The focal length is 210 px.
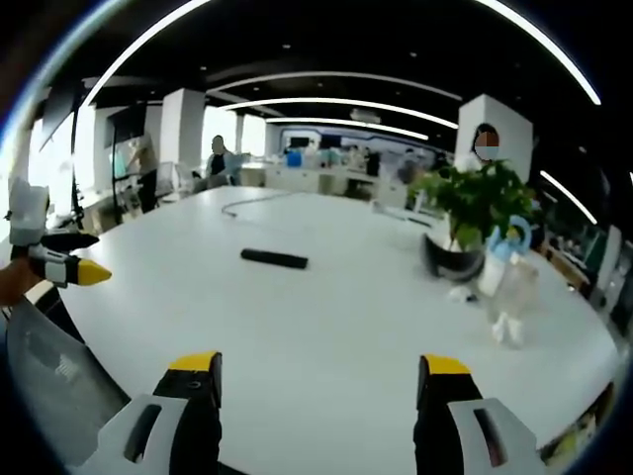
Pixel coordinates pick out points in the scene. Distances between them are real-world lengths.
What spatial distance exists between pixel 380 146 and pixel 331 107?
1.754m

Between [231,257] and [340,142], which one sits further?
[340,142]

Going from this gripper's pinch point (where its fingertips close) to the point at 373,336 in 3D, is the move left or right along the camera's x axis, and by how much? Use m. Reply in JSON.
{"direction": "right", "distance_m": 0.068}

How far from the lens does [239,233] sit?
56.9 cm

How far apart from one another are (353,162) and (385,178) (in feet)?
4.154

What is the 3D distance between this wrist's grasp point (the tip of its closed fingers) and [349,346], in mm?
153

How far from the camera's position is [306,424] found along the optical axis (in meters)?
0.161

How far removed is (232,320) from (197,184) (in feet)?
10.436

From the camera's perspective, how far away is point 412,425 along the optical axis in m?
0.155

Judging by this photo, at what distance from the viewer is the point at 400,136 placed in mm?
4776

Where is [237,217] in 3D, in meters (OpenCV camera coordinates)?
(-0.283, -0.136, 0.691)

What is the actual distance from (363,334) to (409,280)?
0.671 feet

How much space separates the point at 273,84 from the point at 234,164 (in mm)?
2472

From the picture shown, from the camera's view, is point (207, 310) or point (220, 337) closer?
point (220, 337)

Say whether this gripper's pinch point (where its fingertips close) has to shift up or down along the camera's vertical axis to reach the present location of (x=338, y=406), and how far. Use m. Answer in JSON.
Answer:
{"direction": "down", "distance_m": 0.106}

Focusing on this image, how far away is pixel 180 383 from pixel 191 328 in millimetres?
231

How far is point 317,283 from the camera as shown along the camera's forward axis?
38.8 centimetres

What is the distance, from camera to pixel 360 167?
386.5cm

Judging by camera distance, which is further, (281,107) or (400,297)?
(281,107)

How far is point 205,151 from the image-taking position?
3.925m

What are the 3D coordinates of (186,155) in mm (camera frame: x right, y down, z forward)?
(-2686, -2041, 3289)

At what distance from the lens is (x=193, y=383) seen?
6.5 centimetres

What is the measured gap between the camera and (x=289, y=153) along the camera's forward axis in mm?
3319

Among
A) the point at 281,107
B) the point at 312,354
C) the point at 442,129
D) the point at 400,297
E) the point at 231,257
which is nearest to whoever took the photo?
the point at 312,354

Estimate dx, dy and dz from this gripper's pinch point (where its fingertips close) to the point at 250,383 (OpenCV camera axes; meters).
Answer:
(-0.088, 0.088, 0.069)

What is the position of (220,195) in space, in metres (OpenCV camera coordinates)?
(-0.529, -0.326, 1.008)

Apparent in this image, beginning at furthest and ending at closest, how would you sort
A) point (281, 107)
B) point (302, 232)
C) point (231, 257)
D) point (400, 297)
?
point (281, 107) → point (302, 232) → point (231, 257) → point (400, 297)
